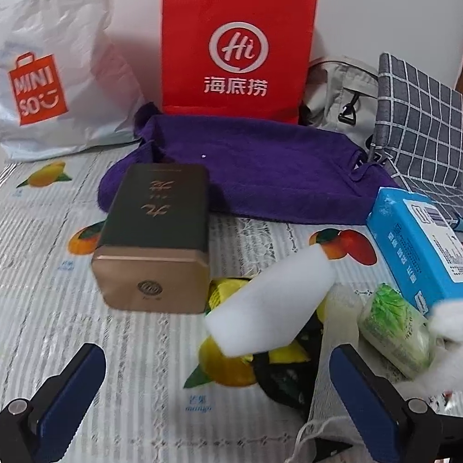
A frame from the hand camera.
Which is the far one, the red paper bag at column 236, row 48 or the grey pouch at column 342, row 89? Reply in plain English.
Of the red paper bag at column 236, row 48 and the grey pouch at column 342, row 89, the one sitting further away is the grey pouch.
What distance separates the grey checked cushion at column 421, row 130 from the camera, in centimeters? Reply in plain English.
In this image, the depth of the grey checked cushion at column 421, row 130 is roughly 36.0 centimeters.
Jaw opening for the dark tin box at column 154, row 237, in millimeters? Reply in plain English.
The dark tin box at column 154, row 237 is roughly 76 millimeters across.
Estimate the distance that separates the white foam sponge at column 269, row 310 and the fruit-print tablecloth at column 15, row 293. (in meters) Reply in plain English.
A string stretched from the white foam sponge at column 269, row 310 to the fruit-print tablecloth at column 15, row 293 would measure 0.226 meters.
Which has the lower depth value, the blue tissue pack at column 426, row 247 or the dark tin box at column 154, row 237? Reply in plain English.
Of the blue tissue pack at column 426, row 247 and the dark tin box at column 154, row 237, the lower depth value goes to the dark tin box.
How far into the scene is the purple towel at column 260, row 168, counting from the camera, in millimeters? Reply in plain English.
Relative to the camera, the purple towel at column 260, row 168 sits at a depth of 366 millimeters.
